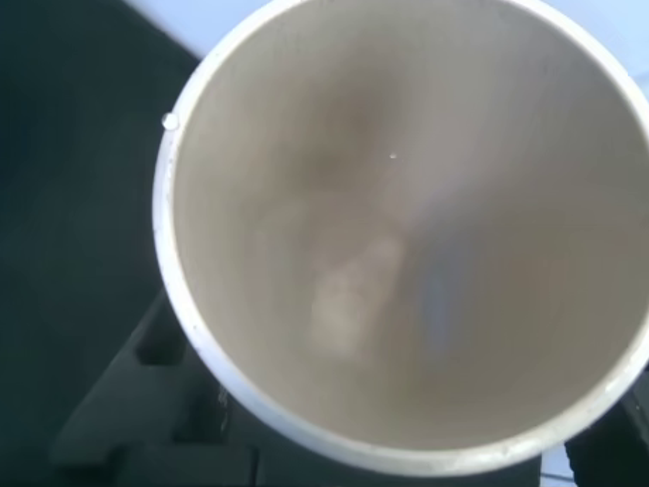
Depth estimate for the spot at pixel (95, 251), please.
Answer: 31 cm
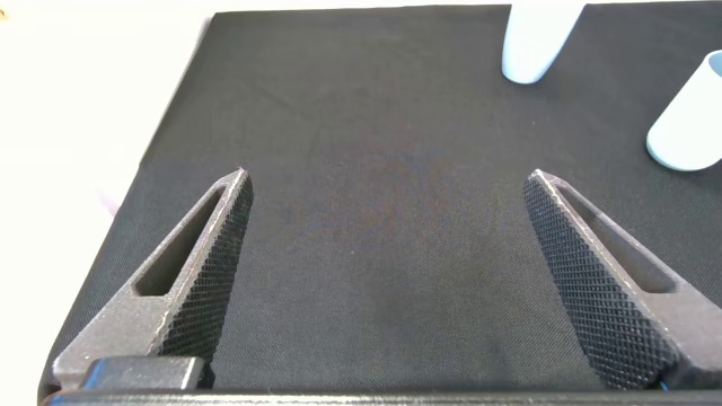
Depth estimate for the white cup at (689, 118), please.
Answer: 34 cm
